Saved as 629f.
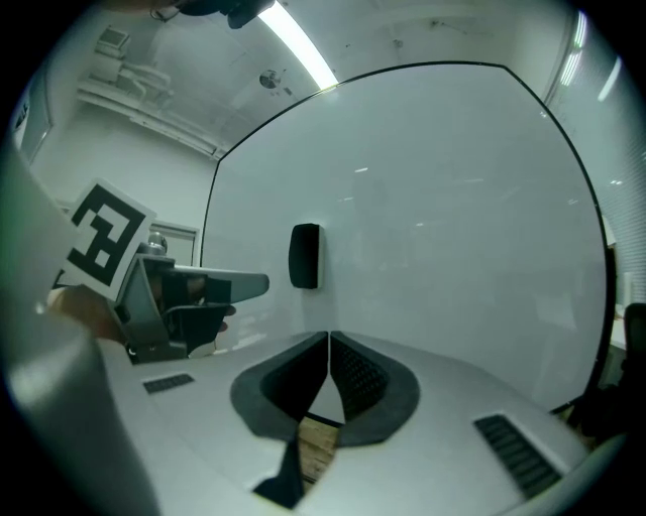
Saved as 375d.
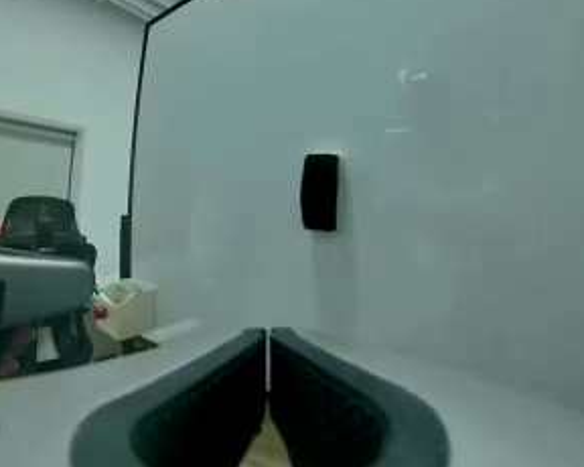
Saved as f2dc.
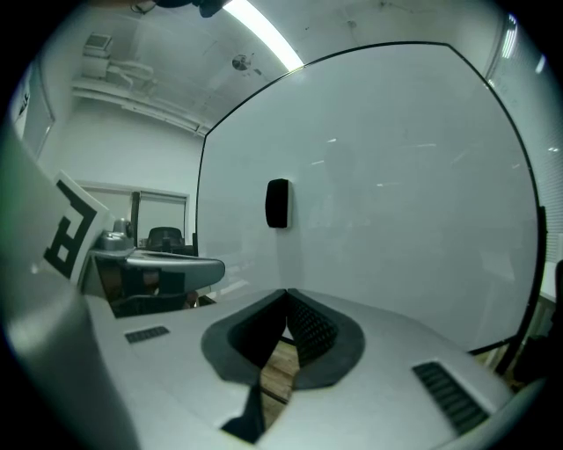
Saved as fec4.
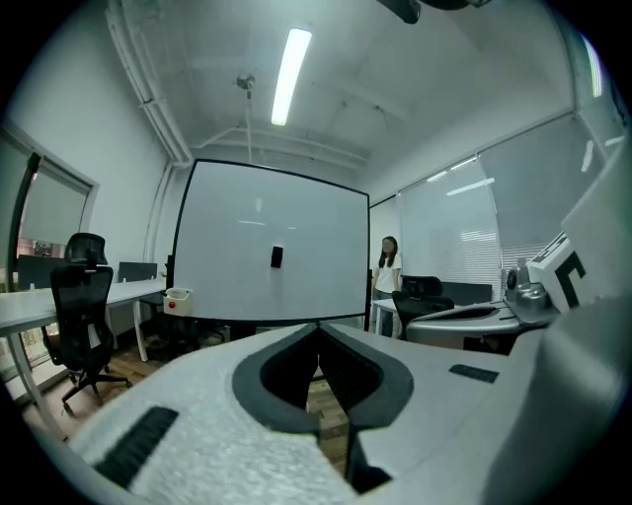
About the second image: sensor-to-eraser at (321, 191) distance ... 43.2 cm
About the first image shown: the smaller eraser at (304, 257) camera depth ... 24.8 cm
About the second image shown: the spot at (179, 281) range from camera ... 63.4 cm
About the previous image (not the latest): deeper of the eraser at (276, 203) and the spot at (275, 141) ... the spot at (275, 141)
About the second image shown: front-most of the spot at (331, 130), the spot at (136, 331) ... the spot at (331, 130)
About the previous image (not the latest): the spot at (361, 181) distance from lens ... 22.5 cm
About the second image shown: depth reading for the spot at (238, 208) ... 54.6 cm
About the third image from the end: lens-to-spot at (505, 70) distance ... 32.4 cm
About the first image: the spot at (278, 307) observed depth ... 30.2 cm
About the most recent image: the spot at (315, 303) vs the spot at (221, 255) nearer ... the spot at (221, 255)
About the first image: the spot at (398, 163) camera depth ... 22.2 cm
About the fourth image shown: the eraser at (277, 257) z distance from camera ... 76.7 cm
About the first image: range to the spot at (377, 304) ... 21.6 cm
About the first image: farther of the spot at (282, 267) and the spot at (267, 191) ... the spot at (267, 191)
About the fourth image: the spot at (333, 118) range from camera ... 212.7 cm
